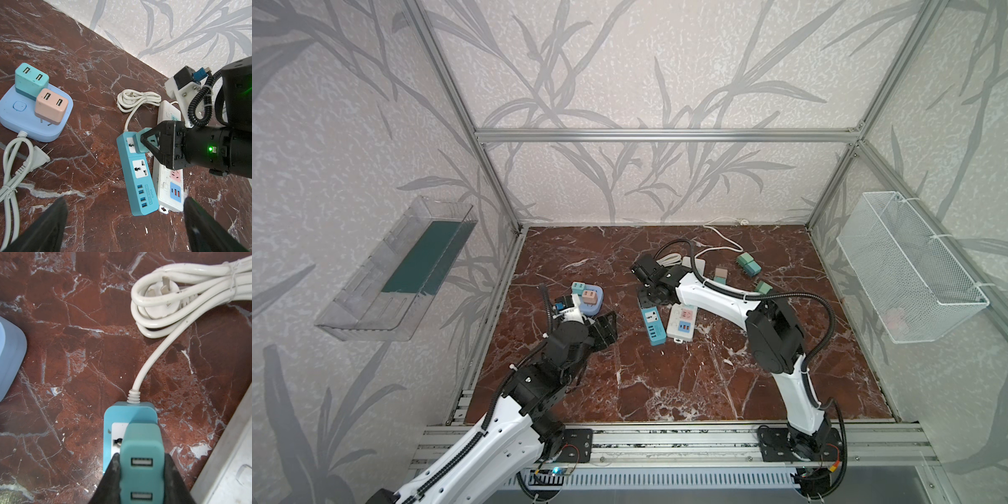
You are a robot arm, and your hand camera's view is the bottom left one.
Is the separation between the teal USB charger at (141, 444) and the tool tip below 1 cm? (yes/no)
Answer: no
